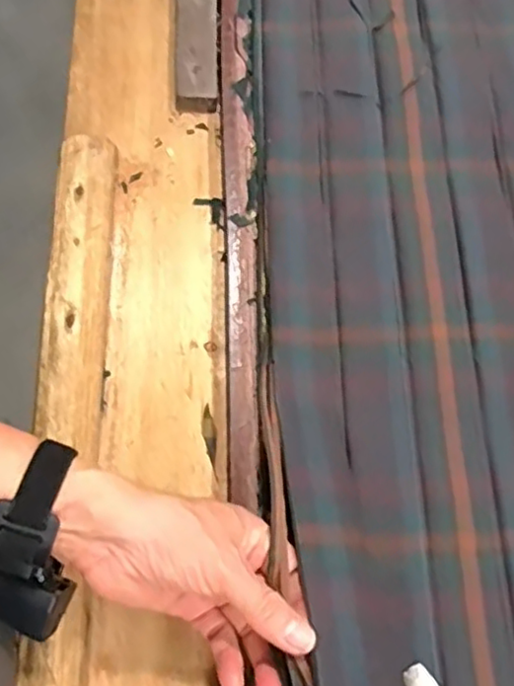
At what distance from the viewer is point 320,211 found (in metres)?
0.51

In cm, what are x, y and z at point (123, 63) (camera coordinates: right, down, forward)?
(-12.1, -25.4, 58.0)

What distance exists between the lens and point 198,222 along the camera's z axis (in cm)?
53.6

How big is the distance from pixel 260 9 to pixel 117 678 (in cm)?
54.8

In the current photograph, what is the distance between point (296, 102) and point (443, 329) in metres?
0.23

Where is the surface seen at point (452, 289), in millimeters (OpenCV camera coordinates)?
(147, -40, 490)

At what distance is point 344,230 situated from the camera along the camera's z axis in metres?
0.51

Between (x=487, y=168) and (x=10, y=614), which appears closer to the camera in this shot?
(x=10, y=614)

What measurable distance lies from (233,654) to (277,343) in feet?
0.66

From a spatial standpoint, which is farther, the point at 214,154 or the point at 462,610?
the point at 214,154

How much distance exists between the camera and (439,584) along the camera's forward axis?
430mm

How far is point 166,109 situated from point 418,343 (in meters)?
0.30

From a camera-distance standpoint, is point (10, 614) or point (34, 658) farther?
point (34, 658)

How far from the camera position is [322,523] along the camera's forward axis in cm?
40.2

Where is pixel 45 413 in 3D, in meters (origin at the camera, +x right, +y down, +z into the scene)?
(-0.148, 0.049, 0.457)

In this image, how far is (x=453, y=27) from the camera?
0.57 meters

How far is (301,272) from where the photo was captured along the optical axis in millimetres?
494

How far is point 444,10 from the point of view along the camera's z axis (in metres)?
0.58

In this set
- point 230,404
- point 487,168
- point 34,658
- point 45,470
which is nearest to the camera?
point 45,470

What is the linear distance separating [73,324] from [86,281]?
0.03 m

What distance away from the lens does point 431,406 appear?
0.47 meters

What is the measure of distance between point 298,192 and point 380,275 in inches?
3.68

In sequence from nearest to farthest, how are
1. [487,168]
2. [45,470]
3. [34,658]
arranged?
[45,470] < [34,658] < [487,168]
